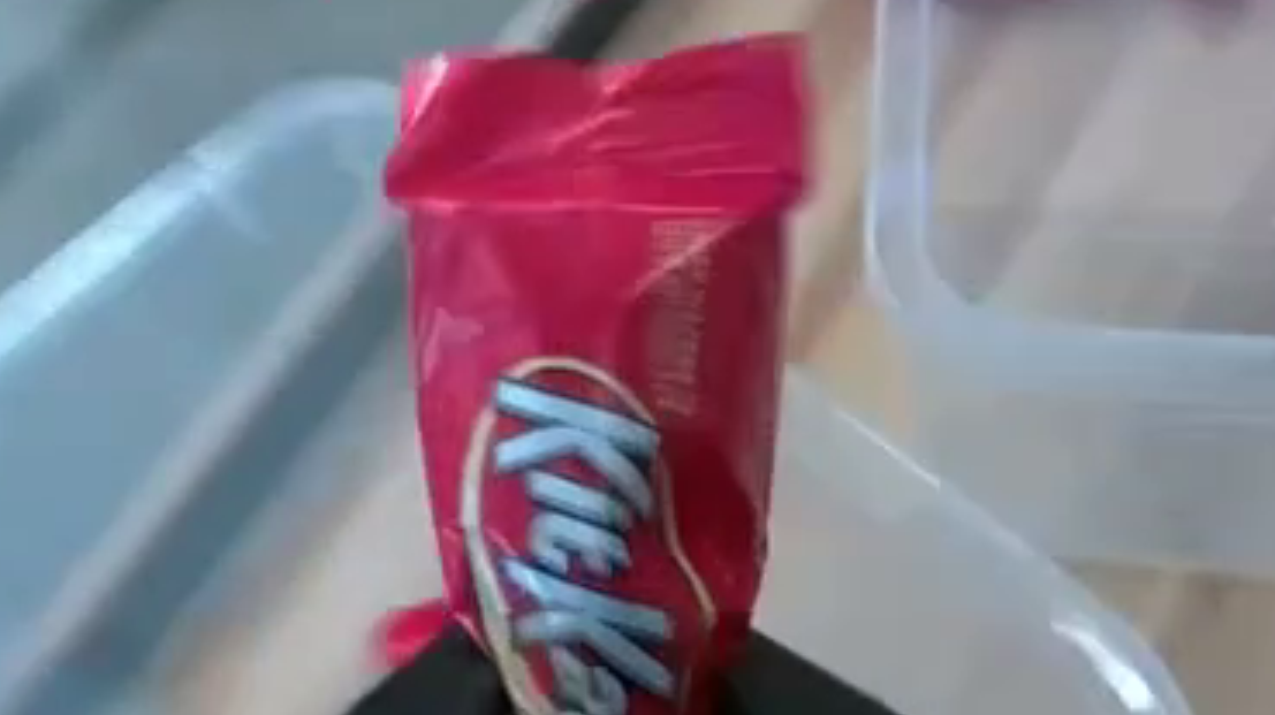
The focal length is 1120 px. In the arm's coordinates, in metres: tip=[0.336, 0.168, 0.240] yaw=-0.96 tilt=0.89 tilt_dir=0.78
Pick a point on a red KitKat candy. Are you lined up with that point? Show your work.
Red KitKat candy: at (596, 530)
Spot straight below the gripper: (609, 664)
Offset right in the picture ≈ 0.004 m
Offset up in the picture ≈ 0.000 m
Picture right, in the arm's axes = (cos(yaw), sin(yaw)) = (cos(-0.96), sin(-0.96)) = (0.574, -0.819)
Picture up, in the arm's axes = (-sin(yaw), cos(yaw)) = (0.819, 0.574)
Move = offset right × picture right + offset up × picture up = 0.004 × (0.574, -0.819) + 0.000 × (0.819, 0.574) = (0.002, -0.003) m
New position = tip + move = (0.336, 0.168) + (0.002, -0.003) = (0.338, 0.165) m
Distance to move = √(0.002² + (-0.003)²) = 0.004 m
Lined up (within 0.02 m)? 0.004 < 0.02, so yes
